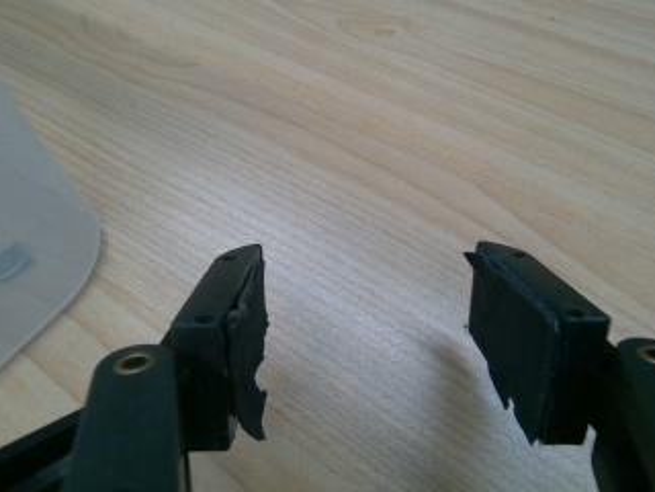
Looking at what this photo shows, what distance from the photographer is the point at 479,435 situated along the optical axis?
0.103m

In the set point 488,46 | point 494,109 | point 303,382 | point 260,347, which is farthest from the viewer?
point 488,46

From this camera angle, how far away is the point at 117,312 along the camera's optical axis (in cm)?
12.4

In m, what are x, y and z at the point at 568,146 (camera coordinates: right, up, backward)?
(0.084, 0.035, -0.154)

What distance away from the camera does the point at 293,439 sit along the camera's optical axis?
4.10 inches

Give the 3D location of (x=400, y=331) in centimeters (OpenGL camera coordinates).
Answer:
(1.9, -2.3, -11.8)

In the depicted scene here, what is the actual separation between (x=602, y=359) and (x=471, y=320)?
0.158ft

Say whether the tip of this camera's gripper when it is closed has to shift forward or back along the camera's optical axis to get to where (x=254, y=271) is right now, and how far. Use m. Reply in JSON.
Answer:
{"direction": "back", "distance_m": 0.024}

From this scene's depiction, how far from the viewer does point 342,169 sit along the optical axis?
0.152 meters

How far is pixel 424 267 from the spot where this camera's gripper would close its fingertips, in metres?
0.025

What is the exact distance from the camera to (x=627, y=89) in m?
0.170

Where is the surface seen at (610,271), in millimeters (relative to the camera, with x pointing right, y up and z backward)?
(81, -7, -126)

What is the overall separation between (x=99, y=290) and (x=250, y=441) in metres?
0.063

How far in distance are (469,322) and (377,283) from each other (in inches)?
1.06

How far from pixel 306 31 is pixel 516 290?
0.551 feet

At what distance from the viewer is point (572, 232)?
13.4 cm

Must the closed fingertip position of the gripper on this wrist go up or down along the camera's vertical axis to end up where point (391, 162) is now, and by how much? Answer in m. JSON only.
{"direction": "up", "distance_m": 0.035}

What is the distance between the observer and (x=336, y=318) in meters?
0.121

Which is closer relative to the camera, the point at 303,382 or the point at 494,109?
the point at 303,382

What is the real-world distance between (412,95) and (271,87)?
0.056m

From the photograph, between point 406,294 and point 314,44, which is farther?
point 314,44

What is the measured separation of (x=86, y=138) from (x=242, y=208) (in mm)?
72

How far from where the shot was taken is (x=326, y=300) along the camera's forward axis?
0.408 ft

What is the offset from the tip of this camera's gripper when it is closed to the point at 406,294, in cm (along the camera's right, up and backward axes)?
(1.2, -0.7, -1.2)

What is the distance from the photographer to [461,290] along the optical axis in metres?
0.124

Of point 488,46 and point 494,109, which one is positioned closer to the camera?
point 494,109

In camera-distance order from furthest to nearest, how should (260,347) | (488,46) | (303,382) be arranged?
(488,46) > (303,382) > (260,347)
